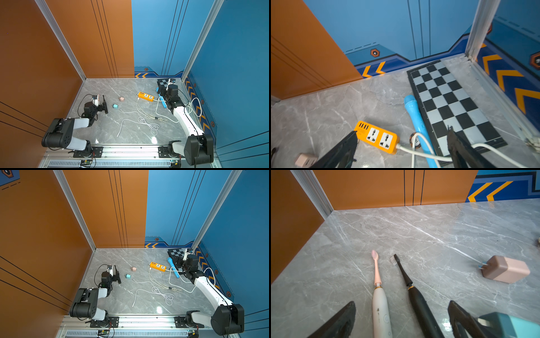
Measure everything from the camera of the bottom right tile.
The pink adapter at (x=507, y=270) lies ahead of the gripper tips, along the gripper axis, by 6 cm.
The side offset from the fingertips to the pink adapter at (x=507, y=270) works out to 17 cm right.
